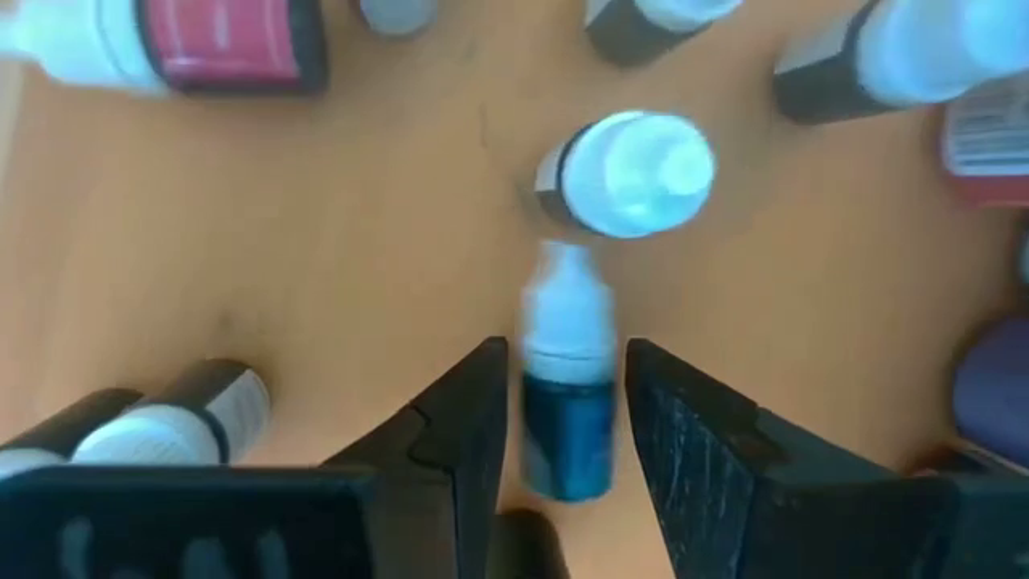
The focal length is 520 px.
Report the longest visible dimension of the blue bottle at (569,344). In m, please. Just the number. 0.049
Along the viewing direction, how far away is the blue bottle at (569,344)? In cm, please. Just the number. 9.8
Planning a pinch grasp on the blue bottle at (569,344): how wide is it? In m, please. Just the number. 0.017
